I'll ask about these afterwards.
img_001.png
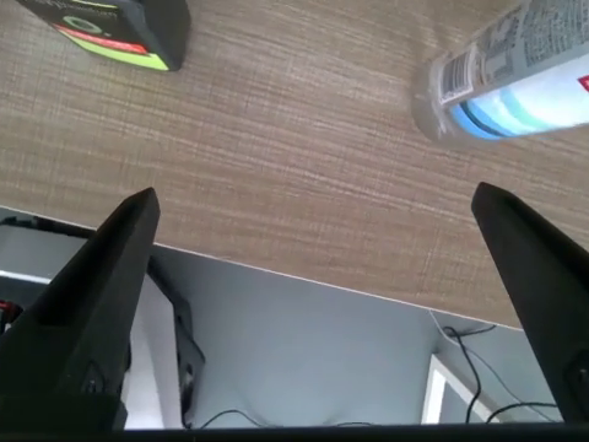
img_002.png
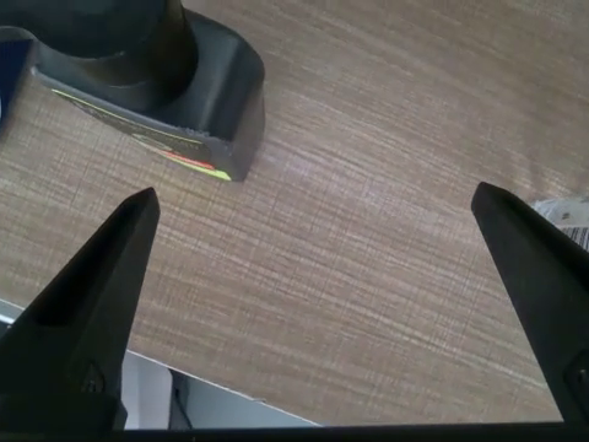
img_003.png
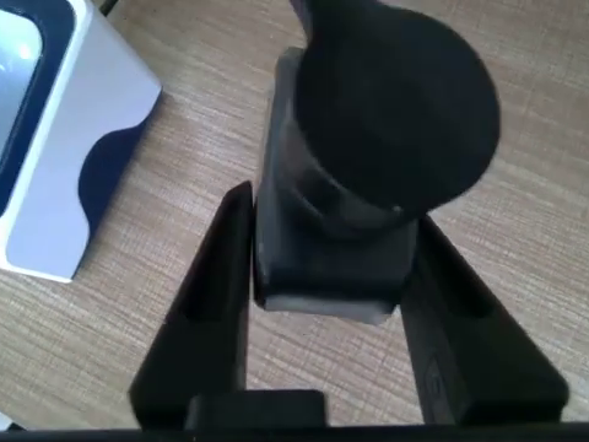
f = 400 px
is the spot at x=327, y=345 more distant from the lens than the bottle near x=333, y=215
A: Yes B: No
A
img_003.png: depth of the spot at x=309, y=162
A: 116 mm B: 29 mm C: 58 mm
C
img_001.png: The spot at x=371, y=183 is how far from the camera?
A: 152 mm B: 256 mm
B
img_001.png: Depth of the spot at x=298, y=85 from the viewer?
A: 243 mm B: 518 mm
A
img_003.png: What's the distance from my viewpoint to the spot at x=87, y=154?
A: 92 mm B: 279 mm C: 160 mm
C
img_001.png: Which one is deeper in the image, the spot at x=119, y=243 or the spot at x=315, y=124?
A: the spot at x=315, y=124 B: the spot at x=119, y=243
A
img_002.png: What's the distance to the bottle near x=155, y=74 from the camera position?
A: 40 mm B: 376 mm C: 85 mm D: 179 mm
C
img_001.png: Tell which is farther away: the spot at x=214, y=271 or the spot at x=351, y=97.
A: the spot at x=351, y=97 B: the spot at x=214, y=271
B
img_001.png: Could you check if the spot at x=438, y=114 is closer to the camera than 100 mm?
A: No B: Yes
A
